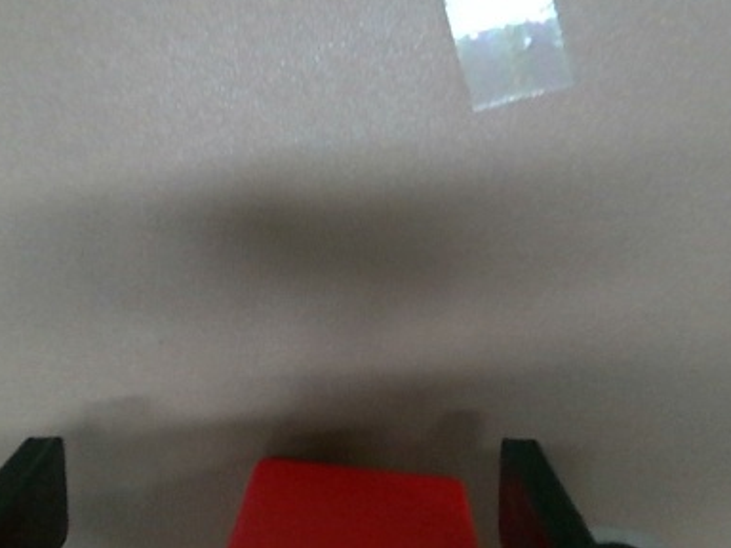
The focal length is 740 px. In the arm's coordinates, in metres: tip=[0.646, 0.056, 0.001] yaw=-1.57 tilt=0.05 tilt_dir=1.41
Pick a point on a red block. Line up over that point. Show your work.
Red block: at (335, 545)
Spot straight below the gripper: (290, 435)
Error right in the picture ≈ 0.012 m
Error up in the picture ≈ -0.007 m
Picture right, in the arm's axes = (cos(yaw), sin(yaw)) = (cos(-1.57), sin(-1.57)) = (0.001, -1.000)
Picture up, in the arm's axes = (-sin(yaw), cos(yaw)) = (1.000, 0.001)
Move = error right × picture right + error up × picture up = 0.012 × (0.001, -1.000) + (-0.007) × (1.000, 0.001) = (-0.007, -0.012) m
New position = tip + move = (0.646, 0.056) + (-0.007, -0.012) = (0.639, 0.044) m
Distance to move = √((-0.007)² + (-0.012)²) = 0.014 m
Already lined up (within 0.02 m)? 0.014 < 0.02, so yes
